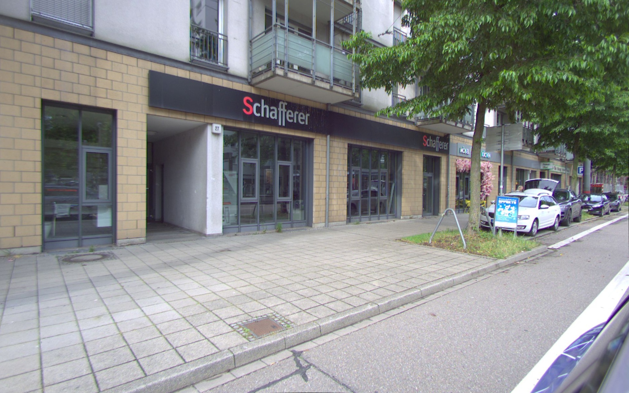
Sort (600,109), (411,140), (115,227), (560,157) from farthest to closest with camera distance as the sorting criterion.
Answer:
1. (560,157)
2. (600,109)
3. (411,140)
4. (115,227)

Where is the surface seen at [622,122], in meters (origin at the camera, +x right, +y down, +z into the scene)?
(16.38, -3.53, 17.07)

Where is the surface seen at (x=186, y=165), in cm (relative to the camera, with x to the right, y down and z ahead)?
(-379, -81, 993)

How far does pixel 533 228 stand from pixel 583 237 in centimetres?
159

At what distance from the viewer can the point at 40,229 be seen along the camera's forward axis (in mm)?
6451

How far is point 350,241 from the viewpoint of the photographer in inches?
336

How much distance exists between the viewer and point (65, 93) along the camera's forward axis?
262 inches

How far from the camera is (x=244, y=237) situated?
8.79m

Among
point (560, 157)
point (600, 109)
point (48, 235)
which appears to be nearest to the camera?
point (48, 235)

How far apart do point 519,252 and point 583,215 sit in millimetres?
15208

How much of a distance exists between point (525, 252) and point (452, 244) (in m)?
1.60

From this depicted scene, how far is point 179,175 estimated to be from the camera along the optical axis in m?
10.4

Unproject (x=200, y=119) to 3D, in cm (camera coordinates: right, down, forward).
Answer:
(-285, -185, 849)

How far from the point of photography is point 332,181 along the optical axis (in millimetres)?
11608

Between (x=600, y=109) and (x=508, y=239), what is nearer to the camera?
(x=508, y=239)

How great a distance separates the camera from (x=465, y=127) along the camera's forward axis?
616 inches

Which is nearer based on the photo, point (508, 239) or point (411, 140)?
point (508, 239)

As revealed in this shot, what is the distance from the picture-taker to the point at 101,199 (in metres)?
8.49

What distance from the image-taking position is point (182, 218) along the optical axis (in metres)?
10.2

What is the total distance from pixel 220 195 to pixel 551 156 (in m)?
31.2

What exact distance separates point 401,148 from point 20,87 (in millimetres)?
12531

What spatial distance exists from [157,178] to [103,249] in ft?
19.7
